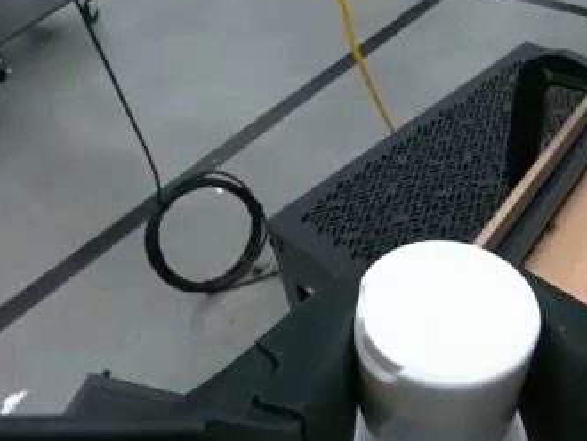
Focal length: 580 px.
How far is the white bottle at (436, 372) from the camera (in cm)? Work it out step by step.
True size ≈ 2.4 cm
Edge pixels: (359, 368), (526, 377)
Size in pixels = √((526 - 359)² + (377 - 368)²) = 167 px
Distance = focal length · true size / size in pixels = 580 · 2.4 / 167 = 8.3 cm
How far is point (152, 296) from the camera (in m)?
1.386
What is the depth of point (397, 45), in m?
2.151
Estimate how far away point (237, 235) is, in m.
1.474
